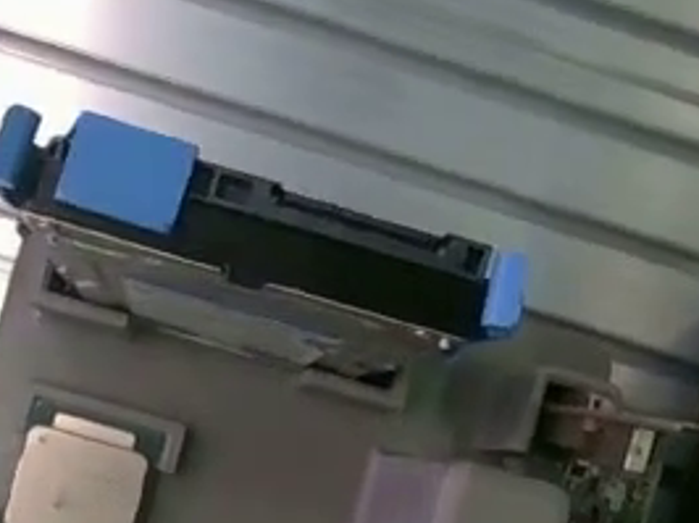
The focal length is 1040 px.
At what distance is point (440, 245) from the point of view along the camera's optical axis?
0.233m

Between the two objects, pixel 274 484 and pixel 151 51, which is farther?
pixel 151 51

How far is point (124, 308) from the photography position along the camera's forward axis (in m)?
0.323

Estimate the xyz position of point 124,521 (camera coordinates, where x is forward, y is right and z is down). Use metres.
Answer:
(0.338, -0.076, 0.088)

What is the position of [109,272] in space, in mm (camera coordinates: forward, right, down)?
(258, -61, 3)

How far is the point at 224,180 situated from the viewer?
230 mm

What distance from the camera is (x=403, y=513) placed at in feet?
0.997

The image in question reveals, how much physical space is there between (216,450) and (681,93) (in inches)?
8.76

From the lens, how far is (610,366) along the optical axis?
395 millimetres

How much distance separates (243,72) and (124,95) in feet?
0.146

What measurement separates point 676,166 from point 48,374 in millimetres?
246

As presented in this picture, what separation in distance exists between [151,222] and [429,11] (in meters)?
0.221

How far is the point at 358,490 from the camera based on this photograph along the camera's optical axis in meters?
0.367

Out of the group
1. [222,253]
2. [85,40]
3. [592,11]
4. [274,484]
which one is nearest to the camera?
[222,253]

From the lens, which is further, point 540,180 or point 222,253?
point 540,180

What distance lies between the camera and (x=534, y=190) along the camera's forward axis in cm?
40.4

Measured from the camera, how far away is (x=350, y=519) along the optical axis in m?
0.364

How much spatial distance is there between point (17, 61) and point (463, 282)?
224 mm

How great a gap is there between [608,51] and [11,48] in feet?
0.734

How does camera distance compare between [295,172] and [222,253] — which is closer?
[222,253]

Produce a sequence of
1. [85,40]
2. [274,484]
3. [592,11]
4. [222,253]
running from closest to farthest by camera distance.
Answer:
[222,253] < [274,484] < [85,40] < [592,11]

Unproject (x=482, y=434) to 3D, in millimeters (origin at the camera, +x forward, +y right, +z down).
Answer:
(372, 47, 62)

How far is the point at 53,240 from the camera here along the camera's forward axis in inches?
9.39
